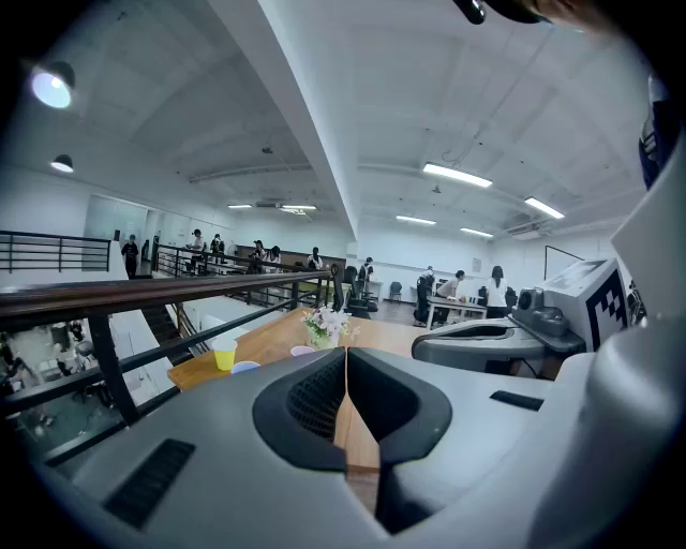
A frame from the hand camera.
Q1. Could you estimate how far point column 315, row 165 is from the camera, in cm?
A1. 158.6 cm

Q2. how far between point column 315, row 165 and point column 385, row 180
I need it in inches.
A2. 112.7 in

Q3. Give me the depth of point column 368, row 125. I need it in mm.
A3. 2261 mm

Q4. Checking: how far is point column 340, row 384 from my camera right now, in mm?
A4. 93 mm

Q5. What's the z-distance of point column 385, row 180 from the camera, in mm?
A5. 3799 mm

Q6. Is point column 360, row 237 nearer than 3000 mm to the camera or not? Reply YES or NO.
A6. NO

